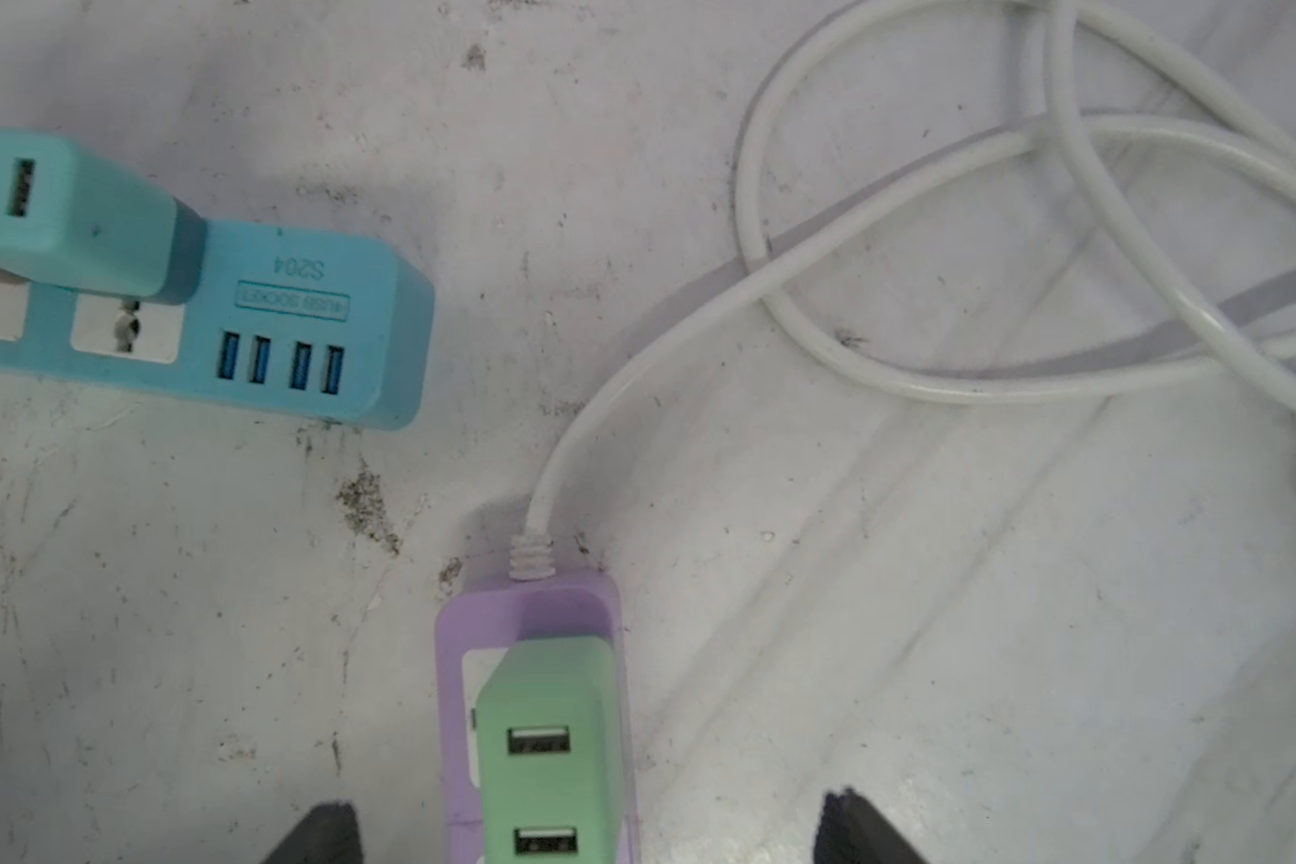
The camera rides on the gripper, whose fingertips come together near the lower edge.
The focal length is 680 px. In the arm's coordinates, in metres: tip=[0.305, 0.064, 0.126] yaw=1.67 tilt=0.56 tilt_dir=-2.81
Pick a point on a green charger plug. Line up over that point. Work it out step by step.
Green charger plug: pixel (549, 695)
Spot straight below the gripper: (600, 742)
Offset right in the image ~ -0.009 m
Offset up in the image ~ 0.008 m
Image right, in the arm's axes = (cos(yaw), sin(yaw)) = (cos(1.67), sin(1.67)) = (-0.099, 0.995)
Image up, in the arm's axes = (-sin(yaw), cos(yaw)) = (-0.995, -0.099)
Move = offset right * image right + offset up * image up = -0.009 * (-0.099, 0.995) + 0.008 * (-0.995, -0.099) = (-0.007, -0.010) m
New position = tip + move = (0.305, 0.064) + (-0.007, -0.010) = (0.298, 0.054) m
Distance to move = sqrt((-0.007)**2 + (-0.010)**2) = 0.012 m
Lined up to begin with (within 0.02 m)? 0.012 < 0.02, so yes
